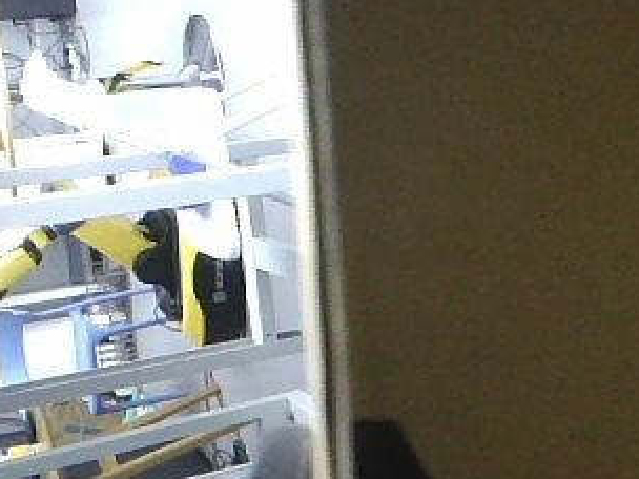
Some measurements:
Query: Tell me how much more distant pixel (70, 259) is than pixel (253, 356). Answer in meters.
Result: approx. 1.65 m
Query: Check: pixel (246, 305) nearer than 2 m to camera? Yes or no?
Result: no
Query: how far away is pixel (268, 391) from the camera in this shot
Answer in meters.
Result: approx. 3.27 m
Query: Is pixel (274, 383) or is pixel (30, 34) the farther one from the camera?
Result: pixel (30, 34)
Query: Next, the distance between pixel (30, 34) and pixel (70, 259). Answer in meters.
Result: approx. 1.36 m
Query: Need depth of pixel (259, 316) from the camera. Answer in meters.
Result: approx. 3.05 m
